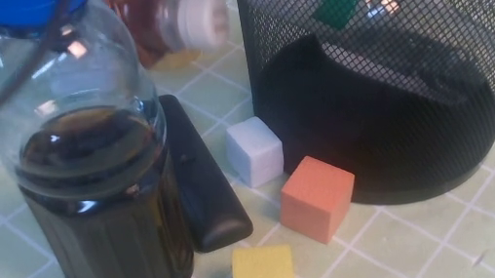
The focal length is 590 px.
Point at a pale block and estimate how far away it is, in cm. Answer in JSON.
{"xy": [254, 149], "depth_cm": 38.4}
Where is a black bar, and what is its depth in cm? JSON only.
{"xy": [199, 186], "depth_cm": 38.2}
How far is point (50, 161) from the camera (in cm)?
23.8
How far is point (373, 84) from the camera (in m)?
0.334
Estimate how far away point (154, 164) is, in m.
0.267
